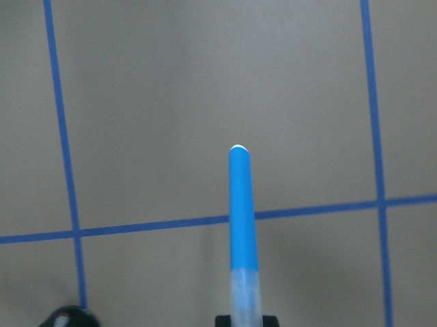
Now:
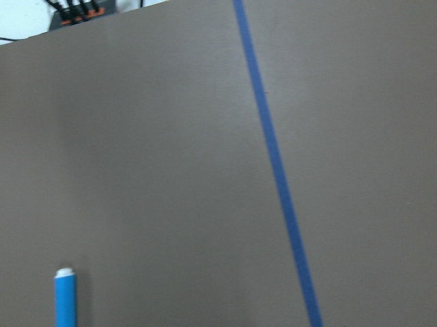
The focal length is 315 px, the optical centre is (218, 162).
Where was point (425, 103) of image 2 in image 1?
out of view
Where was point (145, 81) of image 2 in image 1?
out of view
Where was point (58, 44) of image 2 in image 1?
out of view
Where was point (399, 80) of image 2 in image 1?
out of view
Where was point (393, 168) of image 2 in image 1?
out of view
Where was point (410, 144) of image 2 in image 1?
out of view
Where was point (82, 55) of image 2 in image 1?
out of view
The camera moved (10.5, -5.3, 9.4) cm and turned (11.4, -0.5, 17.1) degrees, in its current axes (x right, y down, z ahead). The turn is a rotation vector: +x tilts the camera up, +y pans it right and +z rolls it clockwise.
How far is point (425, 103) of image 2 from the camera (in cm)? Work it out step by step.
Match in image 1: out of view, so can't triangulate
Depth by eye ~ 29.4 cm
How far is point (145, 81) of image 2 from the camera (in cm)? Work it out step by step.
Match in image 1: out of view, so can't triangulate
Depth by eye ~ 31.8 cm
